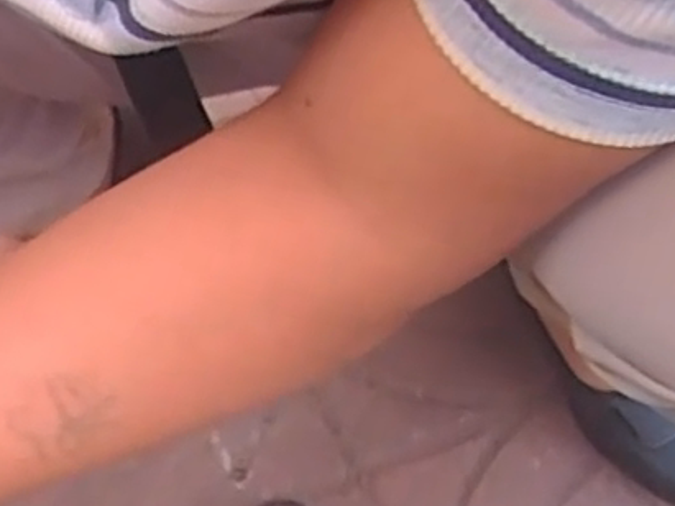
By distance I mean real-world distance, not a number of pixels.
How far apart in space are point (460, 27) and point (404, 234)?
0.061 meters

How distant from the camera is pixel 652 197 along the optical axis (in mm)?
248

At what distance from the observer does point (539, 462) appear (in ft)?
1.856

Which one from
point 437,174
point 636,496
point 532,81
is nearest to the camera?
point 532,81

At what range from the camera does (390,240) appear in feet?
0.864

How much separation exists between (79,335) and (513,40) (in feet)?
0.455

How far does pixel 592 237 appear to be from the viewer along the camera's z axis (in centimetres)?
26.8

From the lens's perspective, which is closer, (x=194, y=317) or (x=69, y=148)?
(x=194, y=317)

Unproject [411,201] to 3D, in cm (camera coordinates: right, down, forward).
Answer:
(1.9, -1.3, 25.4)

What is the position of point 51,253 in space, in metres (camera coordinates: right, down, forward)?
(-0.080, 0.000, 0.286)

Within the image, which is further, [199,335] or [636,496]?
[636,496]

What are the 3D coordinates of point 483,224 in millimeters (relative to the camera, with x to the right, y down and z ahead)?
(38, -8, 259)

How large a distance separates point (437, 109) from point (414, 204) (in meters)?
0.030

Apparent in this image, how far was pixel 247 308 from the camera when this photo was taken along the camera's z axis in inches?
10.72

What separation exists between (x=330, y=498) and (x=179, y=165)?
1.057ft

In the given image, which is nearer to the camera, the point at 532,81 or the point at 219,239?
the point at 532,81

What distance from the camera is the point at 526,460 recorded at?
22.32 inches

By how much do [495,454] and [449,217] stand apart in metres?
0.346

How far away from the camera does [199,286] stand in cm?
27.1

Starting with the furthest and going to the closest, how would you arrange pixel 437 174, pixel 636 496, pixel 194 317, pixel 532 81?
pixel 636 496 → pixel 194 317 → pixel 437 174 → pixel 532 81

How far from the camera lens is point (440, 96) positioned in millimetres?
233

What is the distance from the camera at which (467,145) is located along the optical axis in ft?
0.779
